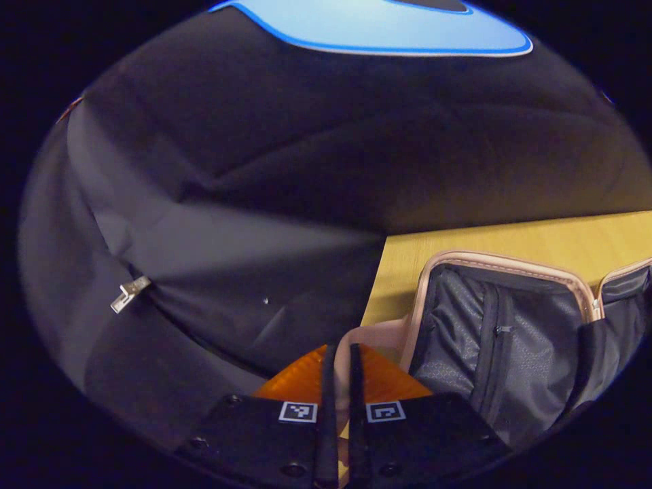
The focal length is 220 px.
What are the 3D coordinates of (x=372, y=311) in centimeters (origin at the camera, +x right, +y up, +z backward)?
(7.2, -12.0, -32.8)

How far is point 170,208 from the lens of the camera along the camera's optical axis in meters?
0.32

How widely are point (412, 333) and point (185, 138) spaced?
38.1 centimetres

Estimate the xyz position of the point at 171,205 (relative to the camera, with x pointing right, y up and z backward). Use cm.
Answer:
(-28.0, 8.0, -31.8)

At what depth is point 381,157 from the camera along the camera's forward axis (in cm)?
23.0

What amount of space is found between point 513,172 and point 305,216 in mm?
319

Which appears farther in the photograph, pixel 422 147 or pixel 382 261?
pixel 382 261

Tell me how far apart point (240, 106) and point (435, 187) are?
267mm

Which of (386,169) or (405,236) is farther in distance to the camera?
(405,236)

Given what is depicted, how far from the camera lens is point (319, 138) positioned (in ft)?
0.72

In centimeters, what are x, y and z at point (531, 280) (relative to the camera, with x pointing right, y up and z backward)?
(20.6, -4.0, -14.5)

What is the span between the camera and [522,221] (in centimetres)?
26.3

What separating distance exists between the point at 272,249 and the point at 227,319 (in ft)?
0.70

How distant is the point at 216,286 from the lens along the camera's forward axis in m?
0.39

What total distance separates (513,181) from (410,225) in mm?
194

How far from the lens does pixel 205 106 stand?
18.5cm

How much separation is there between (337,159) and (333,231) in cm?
16.6

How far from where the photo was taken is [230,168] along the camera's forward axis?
27.1 centimetres

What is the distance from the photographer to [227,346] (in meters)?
0.42

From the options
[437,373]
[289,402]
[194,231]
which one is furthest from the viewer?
[194,231]

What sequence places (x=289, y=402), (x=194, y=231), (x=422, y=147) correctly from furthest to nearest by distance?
(x=194, y=231), (x=422, y=147), (x=289, y=402)

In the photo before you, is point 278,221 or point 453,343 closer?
point 453,343

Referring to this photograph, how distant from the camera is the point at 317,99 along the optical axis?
0.567 feet
